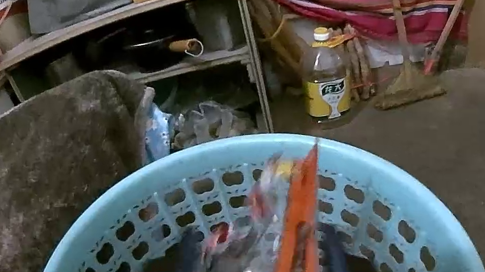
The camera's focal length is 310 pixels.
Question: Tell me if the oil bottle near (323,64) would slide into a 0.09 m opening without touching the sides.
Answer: no

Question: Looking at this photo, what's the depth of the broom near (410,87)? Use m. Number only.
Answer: 1.078

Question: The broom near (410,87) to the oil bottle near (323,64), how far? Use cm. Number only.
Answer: 39.7

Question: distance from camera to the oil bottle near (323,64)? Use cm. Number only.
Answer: 95.2

